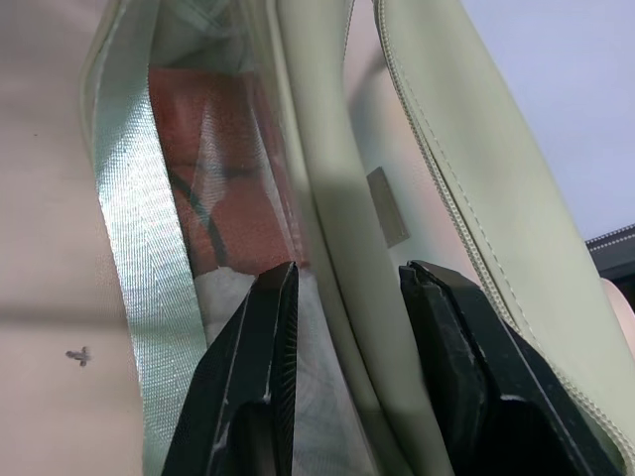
Could you estimate how far pixel <557, 280> is from the camera? (Unit: m) A rough figure will do. -> 0.09
Which is at less depth: pixel <452, 78> or pixel <564, 305>? -> pixel <564, 305>
distance camera pixel <174, 241>
(Unit: m) A rough figure will do. -> 0.12
How far away from the viewer does pixel <495, 138> sit? (Unit: m) A rough figure will do. -> 0.10
between pixel <456, 313> and pixel <113, 235> which is further from camera -> pixel <113, 235>
Could you tell me how far apart pixel <564, 305> and pixel <456, 313> really are? (Unit: m) A rough figure will do. -> 0.04
